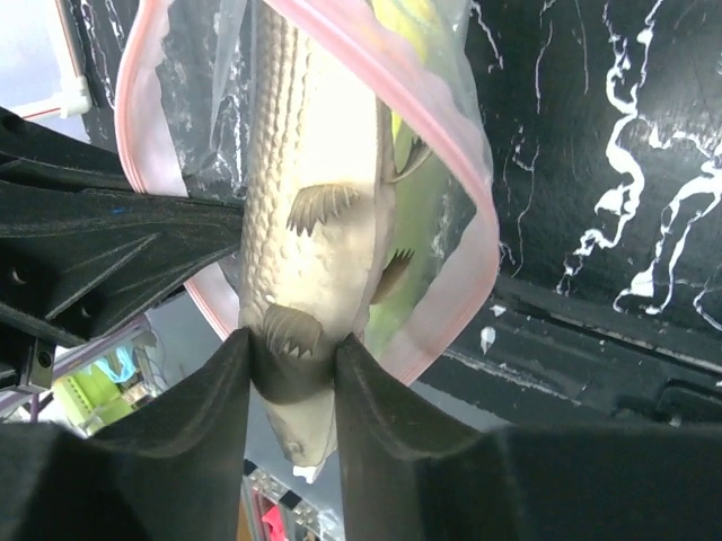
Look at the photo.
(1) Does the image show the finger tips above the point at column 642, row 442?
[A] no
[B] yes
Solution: B
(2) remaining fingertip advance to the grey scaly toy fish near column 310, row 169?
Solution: 0.015 m.
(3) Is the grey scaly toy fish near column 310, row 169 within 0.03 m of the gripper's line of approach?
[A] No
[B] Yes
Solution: A
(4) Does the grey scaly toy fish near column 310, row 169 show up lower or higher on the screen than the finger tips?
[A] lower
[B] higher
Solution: B
